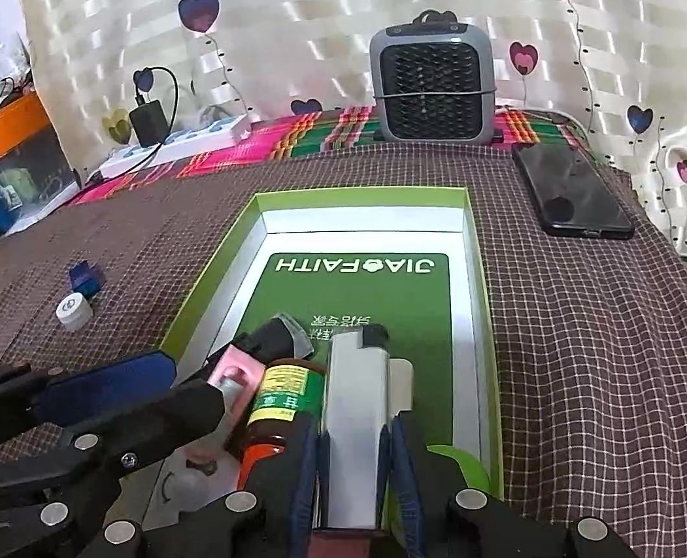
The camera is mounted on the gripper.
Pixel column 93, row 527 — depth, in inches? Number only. 2.5
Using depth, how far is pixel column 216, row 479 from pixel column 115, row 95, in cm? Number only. 70.6
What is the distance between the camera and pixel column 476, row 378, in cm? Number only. 17.2
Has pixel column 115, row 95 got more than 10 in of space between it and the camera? Yep
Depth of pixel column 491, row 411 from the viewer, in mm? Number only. 131
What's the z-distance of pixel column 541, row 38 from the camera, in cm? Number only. 42.1
